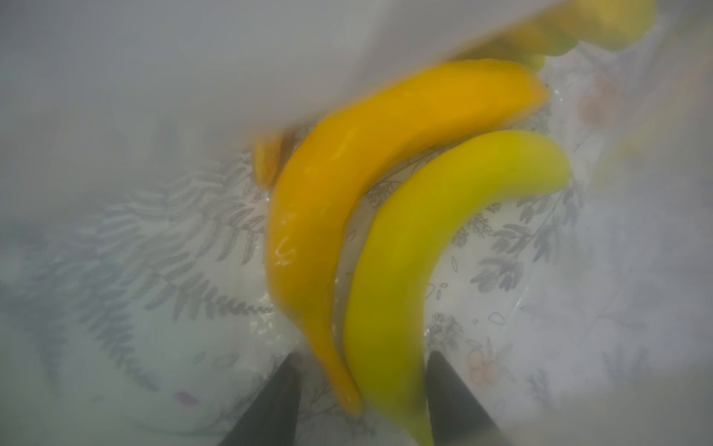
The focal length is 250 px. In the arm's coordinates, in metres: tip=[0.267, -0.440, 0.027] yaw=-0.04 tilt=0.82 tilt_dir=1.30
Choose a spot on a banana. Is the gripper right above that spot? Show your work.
Banana: pixel (471, 168)
Where the gripper would land: (360, 363)
Error right in the image ≈ 0.043 m
Error up in the image ≈ 0.071 m
Image right, in the arm's axes = (cos(yaw), sin(yaw)) = (cos(-0.04), sin(-0.04)) = (0.999, -0.040)
Image up, in the arm's axes = (-sin(yaw), cos(yaw)) = (0.040, 0.999)
Move = error right * image right + error up * image up = 0.043 * (0.999, -0.040) + 0.071 * (0.040, 0.999) = (0.046, 0.069) m
Goal = tip + move = (0.267, -0.440) + (0.046, 0.069) = (0.313, -0.371) m
Distance to move = sqrt(0.046^2 + 0.069^2) = 0.083 m
Lined up (within 0.02 m)? 0.083 >= 0.02, so no
